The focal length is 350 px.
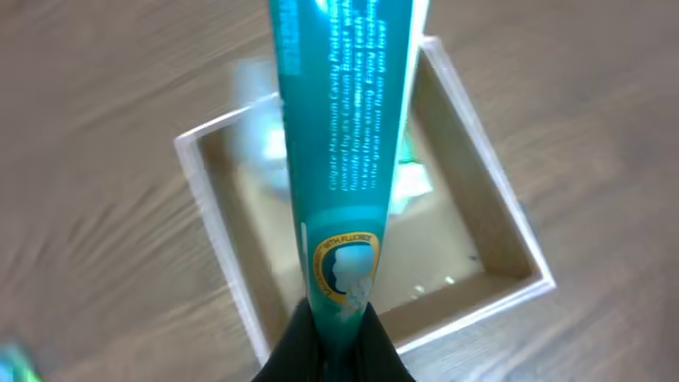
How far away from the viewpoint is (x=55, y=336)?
31.9 cm

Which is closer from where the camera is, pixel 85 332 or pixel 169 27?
pixel 85 332

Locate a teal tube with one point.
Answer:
(340, 138)

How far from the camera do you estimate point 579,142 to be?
0.329 metres

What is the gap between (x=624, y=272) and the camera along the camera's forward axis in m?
0.311

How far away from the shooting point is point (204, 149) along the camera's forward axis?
252mm

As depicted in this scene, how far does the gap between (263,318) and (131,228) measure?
18.8 centimetres

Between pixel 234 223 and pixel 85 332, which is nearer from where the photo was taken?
pixel 234 223

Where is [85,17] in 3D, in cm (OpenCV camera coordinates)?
(-27.3, -18.7, 36.4)

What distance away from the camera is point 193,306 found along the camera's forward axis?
1.046 ft

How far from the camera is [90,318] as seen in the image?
0.320 metres

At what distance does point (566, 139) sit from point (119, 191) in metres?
0.438

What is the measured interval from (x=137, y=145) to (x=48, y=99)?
11.1cm

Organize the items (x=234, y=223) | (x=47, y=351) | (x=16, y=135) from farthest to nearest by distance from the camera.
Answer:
(x=16, y=135) > (x=47, y=351) > (x=234, y=223)

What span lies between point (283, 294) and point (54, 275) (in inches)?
8.78

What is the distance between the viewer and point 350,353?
77 millimetres

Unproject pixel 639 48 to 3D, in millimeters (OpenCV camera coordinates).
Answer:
(297, -143, 339)

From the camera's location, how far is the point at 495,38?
0.345 m
